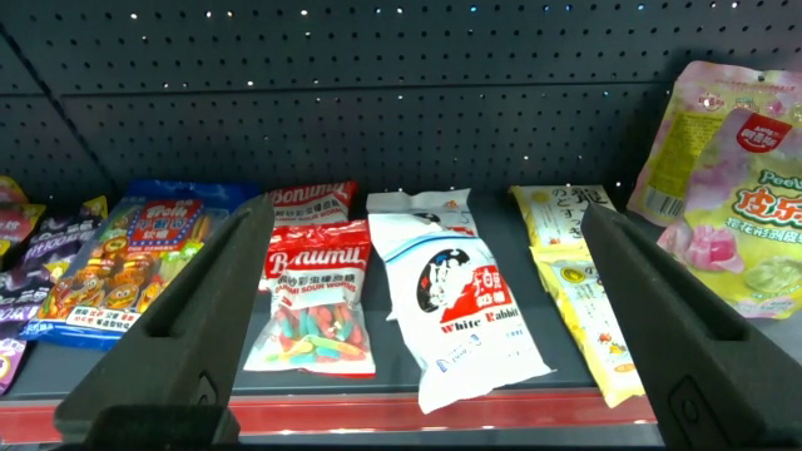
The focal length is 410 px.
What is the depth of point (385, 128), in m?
0.520
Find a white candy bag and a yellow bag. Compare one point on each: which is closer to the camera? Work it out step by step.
White candy bag: at (469, 342), depth ~ 39.2 cm
Yellow bag: at (569, 276), depth ~ 46.9 cm
Compare the depths: 39.2 < 46.9
Answer: white candy bag
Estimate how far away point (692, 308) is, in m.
0.090
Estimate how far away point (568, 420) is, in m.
0.419
